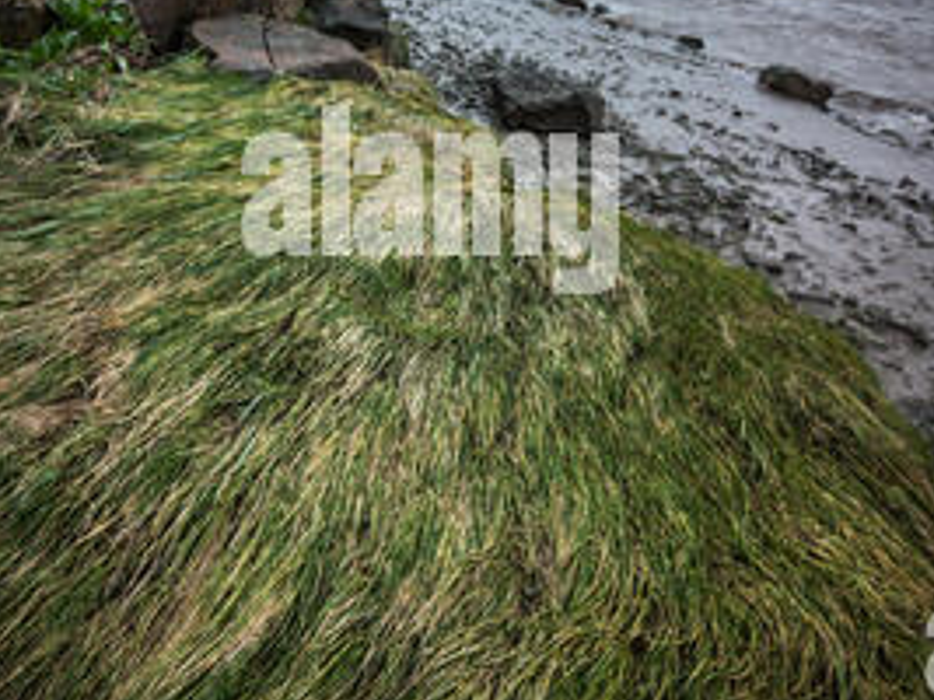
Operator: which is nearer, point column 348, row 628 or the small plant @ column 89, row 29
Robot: point column 348, row 628
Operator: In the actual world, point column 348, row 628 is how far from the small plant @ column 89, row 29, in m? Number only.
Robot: 2.37
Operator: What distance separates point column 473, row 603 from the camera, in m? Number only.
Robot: 1.77
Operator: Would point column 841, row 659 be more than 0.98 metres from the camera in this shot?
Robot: yes
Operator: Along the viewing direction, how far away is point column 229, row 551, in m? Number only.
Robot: 1.73
